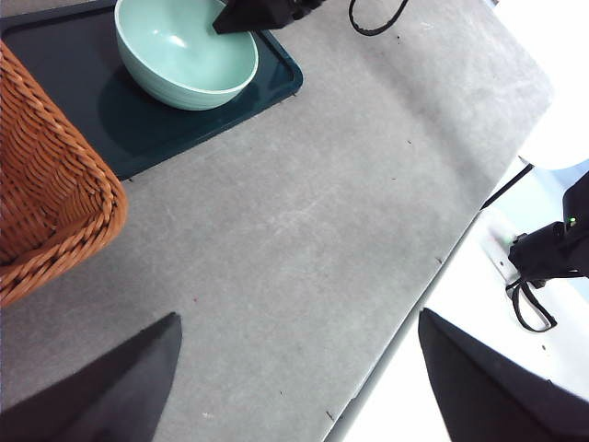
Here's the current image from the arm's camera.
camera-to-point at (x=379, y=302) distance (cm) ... 40.7
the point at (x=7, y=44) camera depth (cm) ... 33.3
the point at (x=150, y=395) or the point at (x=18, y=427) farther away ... point at (x=150, y=395)
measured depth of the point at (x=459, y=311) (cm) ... 45.4
